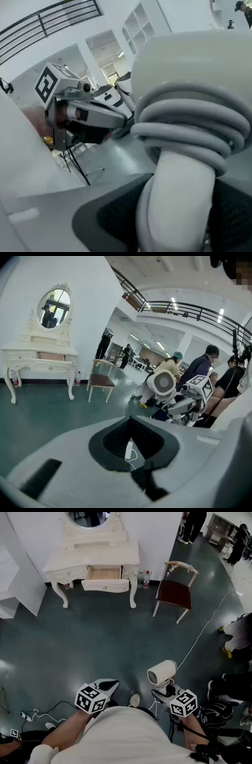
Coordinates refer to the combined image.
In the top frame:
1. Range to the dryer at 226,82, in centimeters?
6.2 centimeters from the camera.
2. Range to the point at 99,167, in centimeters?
257.5 centimeters from the camera.
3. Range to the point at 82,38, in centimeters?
340.6 centimeters from the camera.
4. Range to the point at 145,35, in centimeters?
188.9 centimeters from the camera.
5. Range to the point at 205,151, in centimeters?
6.6 centimeters from the camera.
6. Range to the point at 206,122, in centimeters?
6.5 centimeters from the camera.
